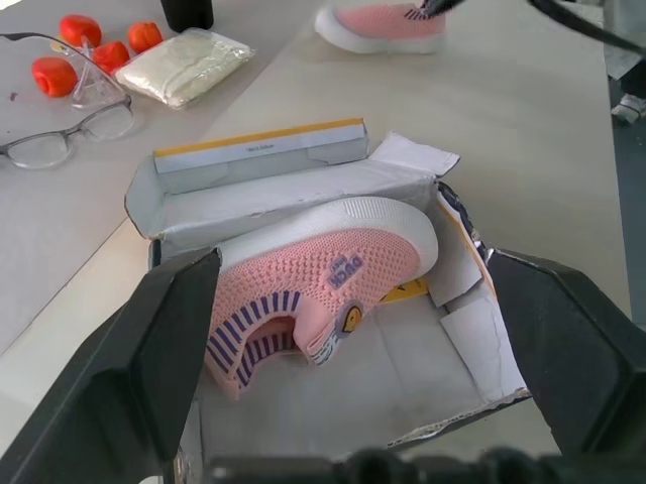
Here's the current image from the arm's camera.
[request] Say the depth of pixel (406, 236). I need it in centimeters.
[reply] approximately 22.2 centimeters
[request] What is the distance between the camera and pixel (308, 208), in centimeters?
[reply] approximately 22.4 centimeters
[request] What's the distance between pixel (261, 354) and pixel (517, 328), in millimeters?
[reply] approximately 162 millimeters
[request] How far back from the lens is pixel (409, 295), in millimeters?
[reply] approximately 260 millimeters
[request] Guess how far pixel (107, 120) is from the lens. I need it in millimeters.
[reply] approximately 349 millimeters
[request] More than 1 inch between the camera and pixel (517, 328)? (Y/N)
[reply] Y
